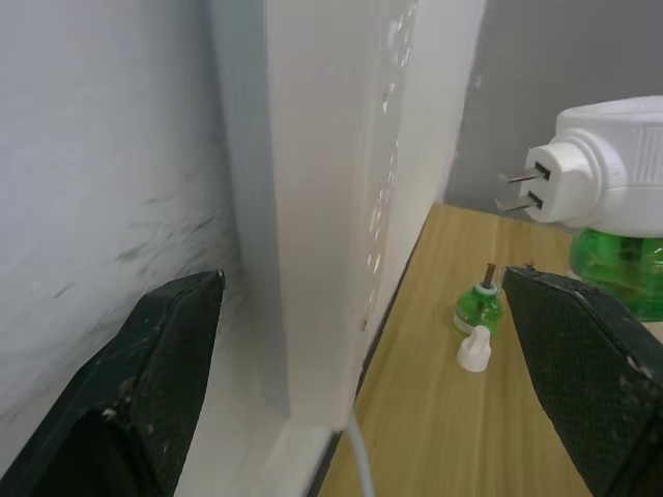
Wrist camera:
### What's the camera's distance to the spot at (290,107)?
It's roughly 8.0 cm from the lens.

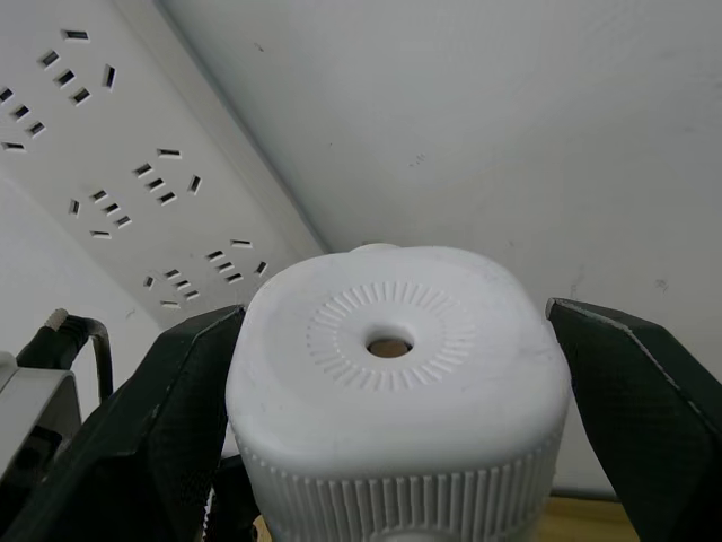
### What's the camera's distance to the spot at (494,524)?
It's roughly 6.5 cm from the lens.

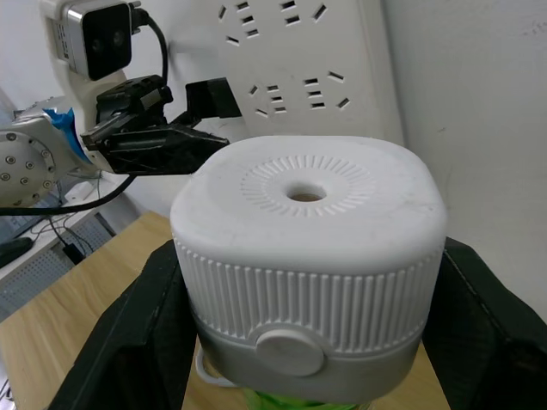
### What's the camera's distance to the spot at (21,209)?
It's roughly 22.6 cm from the lens.

